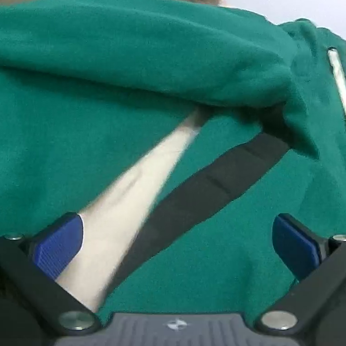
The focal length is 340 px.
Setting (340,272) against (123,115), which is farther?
(123,115)

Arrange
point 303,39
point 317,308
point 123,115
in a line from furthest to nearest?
point 303,39 > point 123,115 > point 317,308

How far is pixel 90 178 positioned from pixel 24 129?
0.161ft

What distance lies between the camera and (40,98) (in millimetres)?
196

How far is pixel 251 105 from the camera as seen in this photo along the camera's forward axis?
10.92 inches

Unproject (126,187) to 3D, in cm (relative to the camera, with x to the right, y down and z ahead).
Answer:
(-3.0, 1.0, 22.4)

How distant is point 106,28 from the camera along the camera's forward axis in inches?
8.20

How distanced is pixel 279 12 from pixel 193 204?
1462 mm

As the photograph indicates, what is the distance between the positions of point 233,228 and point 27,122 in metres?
0.140

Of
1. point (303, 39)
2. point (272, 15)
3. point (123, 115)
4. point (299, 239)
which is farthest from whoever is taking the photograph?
point (272, 15)

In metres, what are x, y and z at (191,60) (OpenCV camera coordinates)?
(0.013, -0.082, 0.240)

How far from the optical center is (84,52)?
202mm

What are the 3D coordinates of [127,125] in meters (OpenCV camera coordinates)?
(-0.032, -0.033, 0.235)

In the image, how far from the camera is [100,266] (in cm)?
18.1

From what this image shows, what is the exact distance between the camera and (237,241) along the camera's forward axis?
0.206m

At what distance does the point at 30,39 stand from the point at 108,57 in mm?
53

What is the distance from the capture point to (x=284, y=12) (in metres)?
1.380

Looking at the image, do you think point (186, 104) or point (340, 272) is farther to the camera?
point (186, 104)

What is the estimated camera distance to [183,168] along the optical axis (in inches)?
9.51

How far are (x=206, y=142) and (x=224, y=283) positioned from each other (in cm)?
11.6

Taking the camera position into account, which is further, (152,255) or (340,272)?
(152,255)

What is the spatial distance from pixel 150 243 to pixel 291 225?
92 mm

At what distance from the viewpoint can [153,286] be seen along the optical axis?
0.568 feet
